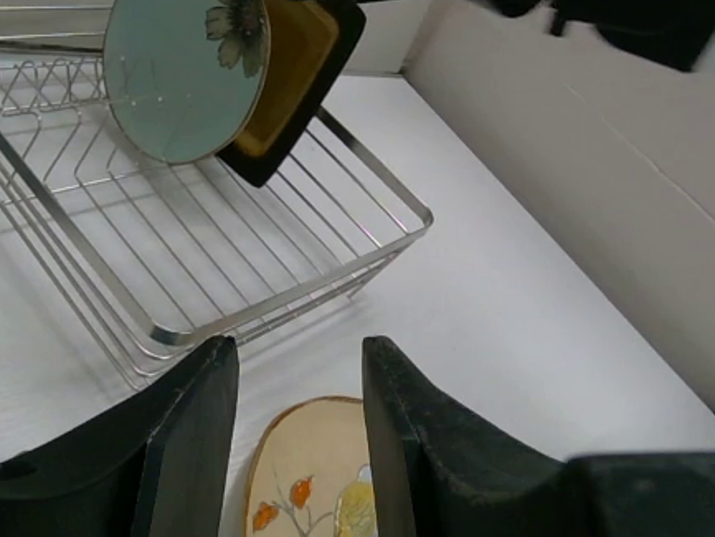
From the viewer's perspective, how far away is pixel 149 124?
59.7 centimetres

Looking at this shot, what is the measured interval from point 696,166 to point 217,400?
2.713ft

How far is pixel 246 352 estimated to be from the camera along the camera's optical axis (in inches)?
20.77

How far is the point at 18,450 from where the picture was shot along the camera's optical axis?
15.39 inches

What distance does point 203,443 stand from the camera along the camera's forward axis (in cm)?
10.8

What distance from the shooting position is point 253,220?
643 mm

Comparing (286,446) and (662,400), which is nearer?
(286,446)

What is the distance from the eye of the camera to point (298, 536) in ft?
1.422

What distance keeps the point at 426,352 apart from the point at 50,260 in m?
0.347

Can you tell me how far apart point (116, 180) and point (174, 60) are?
123 millimetres

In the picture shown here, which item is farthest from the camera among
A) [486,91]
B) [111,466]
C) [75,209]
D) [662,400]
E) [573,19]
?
[486,91]

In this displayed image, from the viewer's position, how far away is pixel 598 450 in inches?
25.47

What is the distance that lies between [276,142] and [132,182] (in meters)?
0.141

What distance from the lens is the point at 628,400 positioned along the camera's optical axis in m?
0.729

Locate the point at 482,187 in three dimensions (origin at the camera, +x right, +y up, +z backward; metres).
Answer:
(0.174, 0.113, -0.914)

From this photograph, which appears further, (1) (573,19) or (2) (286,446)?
(2) (286,446)

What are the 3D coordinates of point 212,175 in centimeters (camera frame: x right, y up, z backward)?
(-15.0, 9.5, -66.0)

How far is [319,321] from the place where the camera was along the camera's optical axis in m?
0.591

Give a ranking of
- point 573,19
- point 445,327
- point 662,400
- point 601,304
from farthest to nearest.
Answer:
point 601,304, point 662,400, point 445,327, point 573,19

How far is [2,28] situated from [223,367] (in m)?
0.679

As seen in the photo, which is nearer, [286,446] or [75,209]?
[286,446]

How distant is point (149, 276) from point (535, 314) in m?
0.446

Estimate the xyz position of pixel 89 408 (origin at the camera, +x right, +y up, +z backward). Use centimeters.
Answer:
(-18.4, -9.6, -43.1)
